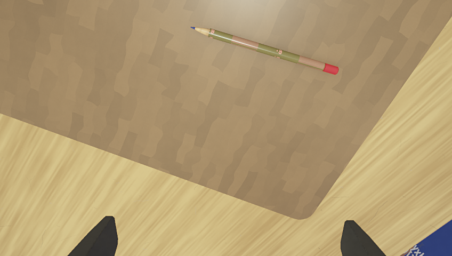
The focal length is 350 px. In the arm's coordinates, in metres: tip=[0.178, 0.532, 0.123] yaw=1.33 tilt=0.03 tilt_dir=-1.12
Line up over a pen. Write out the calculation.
Pen: pixel (268, 50)
Spot straight below the gripper: (236, 61)
Offset right in the picture ~ 0.028 m
Offset up in the picture ~ 0.013 m
Picture right, in the arm's axes = (cos(yaw), sin(yaw)) = (cos(1.33), sin(1.33)) = (0.238, 0.971)
Picture up, in the arm's axes = (-sin(yaw), cos(yaw)) = (-0.971, 0.238)
Move = offset right * picture right + offset up * picture up = 0.028 * (0.238, 0.971) + 0.013 * (-0.971, 0.238) = (-0.006, 0.030) m
Target = tip + move = (0.178, 0.532) + (-0.006, 0.030) = (0.172, 0.562) m
Distance to move = sqrt((-0.006)**2 + 0.030**2) = 0.031 m
Lined up to begin with (within 0.02 m)? 0.031 >= 0.02, so no
